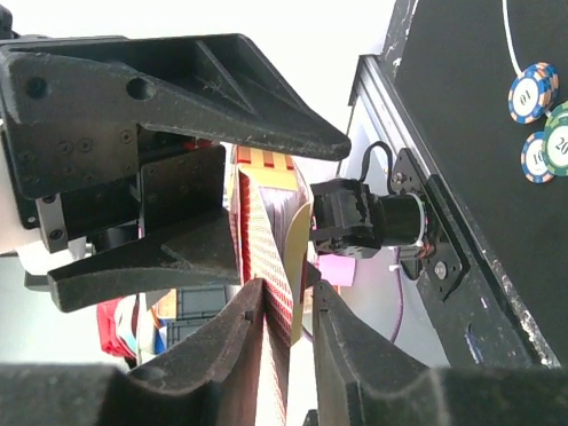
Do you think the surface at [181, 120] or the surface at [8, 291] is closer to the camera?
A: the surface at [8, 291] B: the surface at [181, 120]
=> B
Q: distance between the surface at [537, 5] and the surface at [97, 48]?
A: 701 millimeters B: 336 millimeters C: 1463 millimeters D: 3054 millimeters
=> B
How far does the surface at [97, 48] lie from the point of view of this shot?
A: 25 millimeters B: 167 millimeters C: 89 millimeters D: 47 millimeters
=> B
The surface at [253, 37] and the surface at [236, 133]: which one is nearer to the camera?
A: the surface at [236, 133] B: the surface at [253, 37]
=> A
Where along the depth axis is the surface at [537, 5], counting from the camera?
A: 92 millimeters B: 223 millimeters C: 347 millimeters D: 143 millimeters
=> C
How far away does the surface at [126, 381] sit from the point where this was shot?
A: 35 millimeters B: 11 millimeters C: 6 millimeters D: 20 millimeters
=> A
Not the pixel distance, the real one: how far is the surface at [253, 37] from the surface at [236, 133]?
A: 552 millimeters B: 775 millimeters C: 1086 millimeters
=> A
